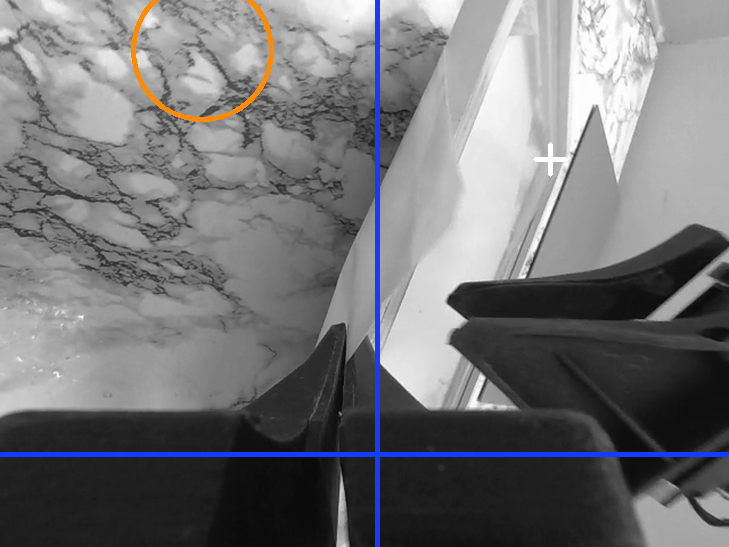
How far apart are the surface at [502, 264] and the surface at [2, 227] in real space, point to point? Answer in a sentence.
The surface at [502, 264] and the surface at [2, 227] are 436mm apart.
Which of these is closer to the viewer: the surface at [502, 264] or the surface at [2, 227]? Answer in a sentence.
Weighing the surface at [502, 264] against the surface at [2, 227] for camera distance, the nearer is the surface at [2, 227].
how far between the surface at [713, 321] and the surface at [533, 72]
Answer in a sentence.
The direct distance between the surface at [713, 321] and the surface at [533, 72] works out to 339mm.
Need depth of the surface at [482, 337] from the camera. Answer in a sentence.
The camera is separated from the surface at [482, 337] by 155mm.
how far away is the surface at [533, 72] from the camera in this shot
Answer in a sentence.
The picture puts the surface at [533, 72] at a depth of 413mm.
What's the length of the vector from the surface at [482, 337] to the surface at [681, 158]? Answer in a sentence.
Taking depth into account, the surface at [482, 337] and the surface at [681, 158] are 805mm apart.
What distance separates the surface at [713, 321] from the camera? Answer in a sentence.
The range from the camera to the surface at [713, 321] is 146mm.
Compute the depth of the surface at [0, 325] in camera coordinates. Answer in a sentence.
The camera is separated from the surface at [0, 325] by 160mm.
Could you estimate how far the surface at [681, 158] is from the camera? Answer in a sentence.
The estimated depth of the surface at [681, 158] from the camera is 751mm.
